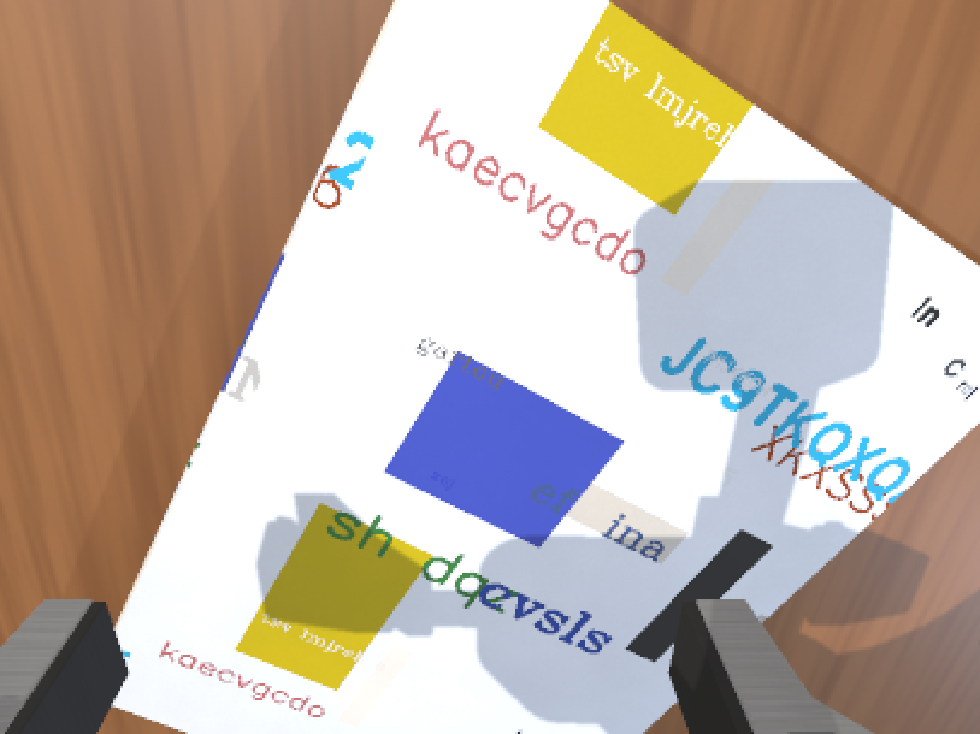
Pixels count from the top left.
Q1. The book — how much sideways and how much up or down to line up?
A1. Right by 3.1 cm, then up by 0.5 cm

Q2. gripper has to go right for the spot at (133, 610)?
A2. No

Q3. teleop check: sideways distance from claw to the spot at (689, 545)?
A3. Right by 7.4 cm

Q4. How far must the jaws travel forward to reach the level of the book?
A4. 7.0 cm

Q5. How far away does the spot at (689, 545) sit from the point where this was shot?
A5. 19.0 cm

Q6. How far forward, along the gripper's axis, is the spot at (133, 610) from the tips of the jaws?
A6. 7.4 cm

